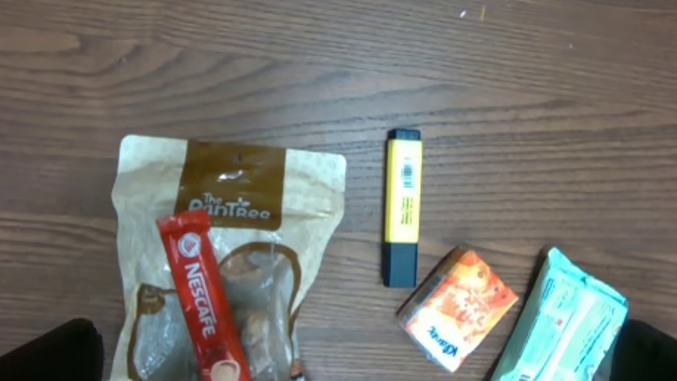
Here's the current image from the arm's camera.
**Camera distance of the point at x=37, y=148? Give it in cm.**
33

**Can you see whether the point at x=251, y=177 or the point at x=660, y=174 is farther from the camera?**
point at x=660, y=174

**What's the depth of the point at x=565, y=172 in this frame? Give it in cm.**
38

**Need depth of the point at x=126, y=129 from the camera. Give it in cm.**
33

**Work out how far the point at x=297, y=195 is from the camera's viewpoint. Give it in cm.**
34

**Tell me the distance from the viewpoint to the point at x=415, y=14. Give it in cm.**
36

